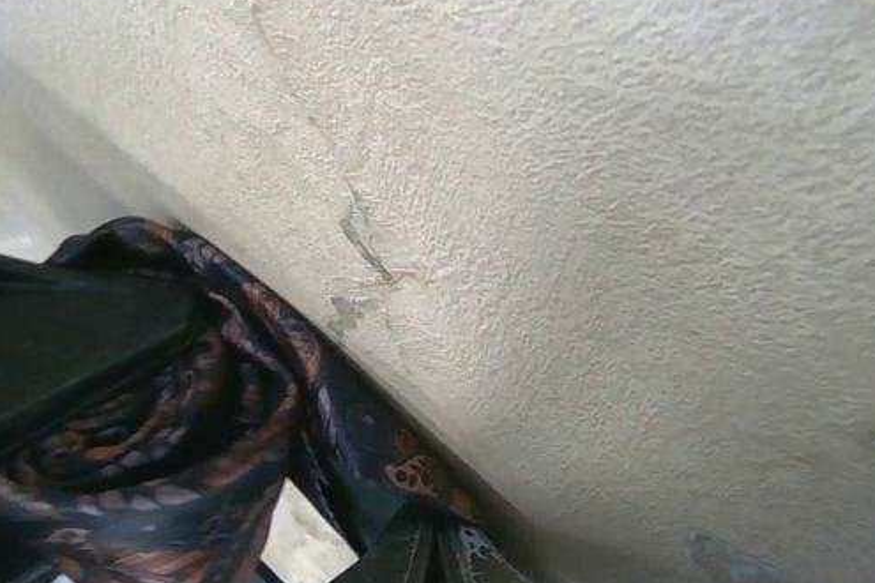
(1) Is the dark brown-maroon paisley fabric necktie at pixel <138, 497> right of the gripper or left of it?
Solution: left
